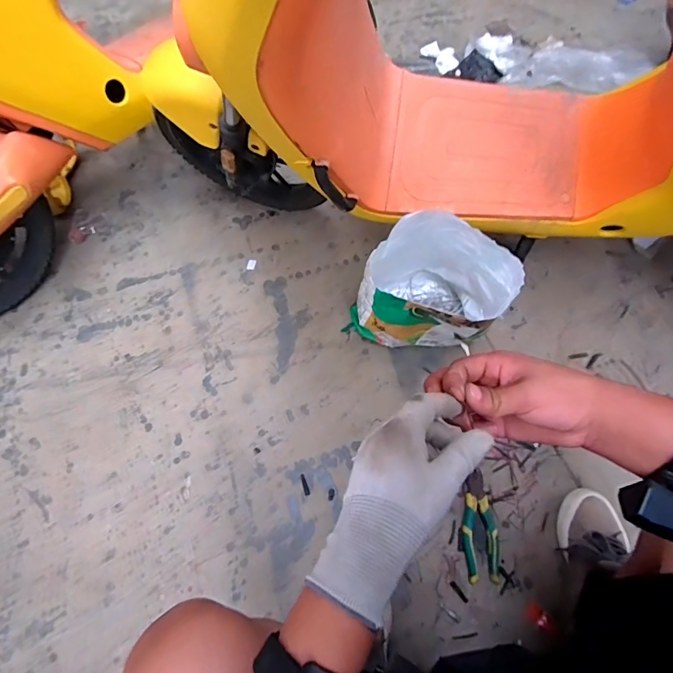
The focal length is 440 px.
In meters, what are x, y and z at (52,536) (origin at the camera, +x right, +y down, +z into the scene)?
(-0.498, 0.352, 0.769)

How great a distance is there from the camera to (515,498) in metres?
0.802

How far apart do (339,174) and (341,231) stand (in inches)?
14.78

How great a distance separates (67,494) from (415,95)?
977 millimetres

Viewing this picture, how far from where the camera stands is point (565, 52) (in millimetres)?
1364

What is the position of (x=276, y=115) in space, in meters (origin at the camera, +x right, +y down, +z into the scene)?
(-0.070, -0.259, 0.514)

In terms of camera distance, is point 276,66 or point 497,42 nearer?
point 276,66

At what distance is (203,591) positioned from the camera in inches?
28.87

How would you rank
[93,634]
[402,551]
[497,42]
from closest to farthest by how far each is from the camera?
[402,551]
[93,634]
[497,42]

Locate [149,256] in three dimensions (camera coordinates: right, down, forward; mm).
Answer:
(-437, -187, 1024)

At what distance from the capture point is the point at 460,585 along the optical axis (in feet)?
2.429

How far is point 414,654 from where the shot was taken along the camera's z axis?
702 millimetres

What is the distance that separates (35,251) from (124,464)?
20.57 inches

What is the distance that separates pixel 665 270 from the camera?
3.377 ft

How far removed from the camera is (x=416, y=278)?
966 mm

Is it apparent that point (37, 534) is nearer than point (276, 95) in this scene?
No

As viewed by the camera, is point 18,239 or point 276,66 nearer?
point 276,66

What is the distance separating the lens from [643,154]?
2.052 feet

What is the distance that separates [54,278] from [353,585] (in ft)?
3.368

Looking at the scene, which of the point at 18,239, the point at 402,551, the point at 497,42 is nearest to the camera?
the point at 402,551

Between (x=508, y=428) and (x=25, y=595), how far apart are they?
833 millimetres

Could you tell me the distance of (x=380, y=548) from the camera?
11.03 inches

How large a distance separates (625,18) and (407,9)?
2.491 feet
